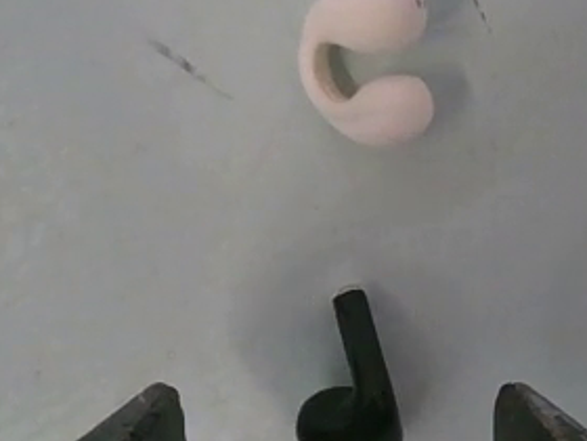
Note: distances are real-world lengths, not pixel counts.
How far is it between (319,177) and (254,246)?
0.056 ft

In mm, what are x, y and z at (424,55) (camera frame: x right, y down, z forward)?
(22, -27, 153)

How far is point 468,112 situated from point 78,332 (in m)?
0.082

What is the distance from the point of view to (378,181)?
15.7 cm

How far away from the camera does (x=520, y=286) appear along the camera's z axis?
0.153 meters

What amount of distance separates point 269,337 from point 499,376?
4.2 centimetres

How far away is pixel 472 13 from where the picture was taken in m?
0.151

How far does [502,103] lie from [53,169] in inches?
3.21

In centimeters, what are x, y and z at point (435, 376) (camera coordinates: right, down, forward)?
(2.5, 2.8, 15.7)

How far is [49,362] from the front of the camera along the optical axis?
0.566 feet

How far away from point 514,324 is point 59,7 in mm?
98

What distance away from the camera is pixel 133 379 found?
16.9cm

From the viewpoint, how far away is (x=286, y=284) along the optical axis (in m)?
0.161

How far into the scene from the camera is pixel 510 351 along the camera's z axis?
6.06 inches

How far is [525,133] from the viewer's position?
0.151 metres

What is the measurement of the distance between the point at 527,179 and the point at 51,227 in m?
0.087

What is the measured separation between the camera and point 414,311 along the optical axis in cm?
15.7

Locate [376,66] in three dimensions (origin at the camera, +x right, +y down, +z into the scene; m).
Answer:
(0.014, -0.026, 0.155)
